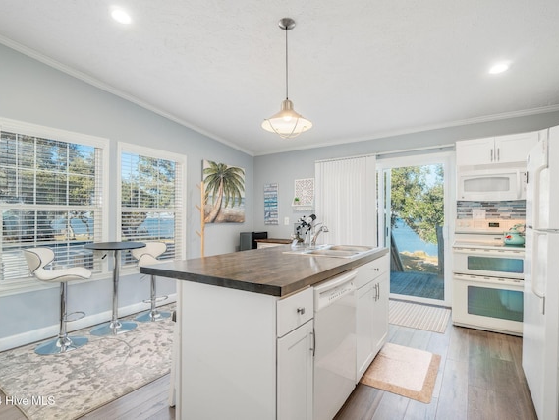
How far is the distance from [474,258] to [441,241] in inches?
36.3

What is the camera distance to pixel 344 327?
1779 millimetres

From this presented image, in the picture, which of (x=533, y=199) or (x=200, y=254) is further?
(x=200, y=254)

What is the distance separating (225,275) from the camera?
142cm

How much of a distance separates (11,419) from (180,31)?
2.91 meters

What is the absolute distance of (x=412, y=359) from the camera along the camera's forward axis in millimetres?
2496

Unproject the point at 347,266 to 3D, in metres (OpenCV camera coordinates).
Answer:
(0.44, 0.36, 1.82)

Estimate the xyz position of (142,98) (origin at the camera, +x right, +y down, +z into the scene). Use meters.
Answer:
(-1.76, -1.43, 3.66)

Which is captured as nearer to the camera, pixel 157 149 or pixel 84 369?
pixel 84 369

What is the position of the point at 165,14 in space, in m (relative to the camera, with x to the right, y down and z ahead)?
(-0.85, -1.46, 2.12)

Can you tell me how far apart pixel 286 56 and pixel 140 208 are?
267cm

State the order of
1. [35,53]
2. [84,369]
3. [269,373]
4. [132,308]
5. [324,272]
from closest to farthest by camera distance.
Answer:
1. [269,373]
2. [324,272]
3. [84,369]
4. [35,53]
5. [132,308]

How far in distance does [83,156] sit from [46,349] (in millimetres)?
1994

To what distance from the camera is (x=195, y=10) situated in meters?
2.06

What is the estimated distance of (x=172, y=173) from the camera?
4226 millimetres

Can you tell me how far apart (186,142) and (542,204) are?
4.17m

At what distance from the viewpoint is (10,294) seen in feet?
8.81

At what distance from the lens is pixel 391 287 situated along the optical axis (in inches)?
176

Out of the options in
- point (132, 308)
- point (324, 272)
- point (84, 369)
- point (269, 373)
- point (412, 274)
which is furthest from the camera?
point (412, 274)

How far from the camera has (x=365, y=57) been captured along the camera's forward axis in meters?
2.51

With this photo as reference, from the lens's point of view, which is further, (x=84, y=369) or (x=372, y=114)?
(x=372, y=114)

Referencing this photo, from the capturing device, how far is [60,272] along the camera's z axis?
8.60 ft

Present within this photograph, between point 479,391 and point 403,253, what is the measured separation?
2.53 m
